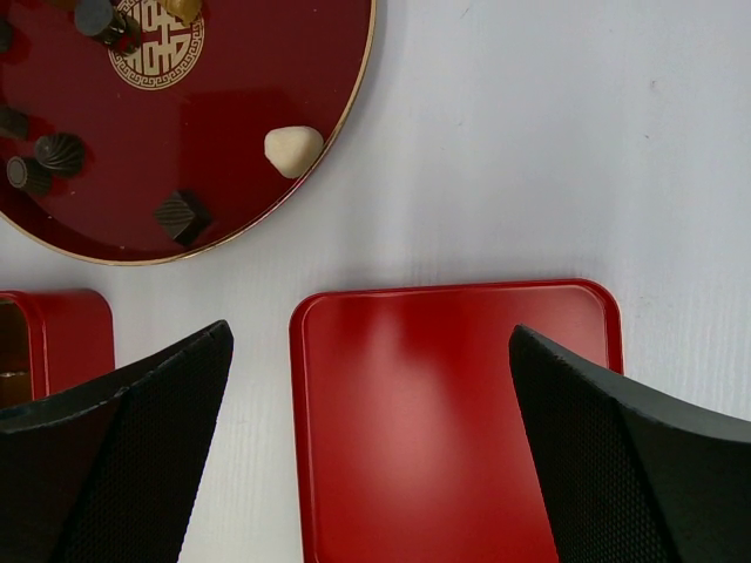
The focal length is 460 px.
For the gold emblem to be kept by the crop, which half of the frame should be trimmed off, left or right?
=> right
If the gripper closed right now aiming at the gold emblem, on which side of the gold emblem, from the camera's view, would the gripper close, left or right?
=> right
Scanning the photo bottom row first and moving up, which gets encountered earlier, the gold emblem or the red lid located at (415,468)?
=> the red lid
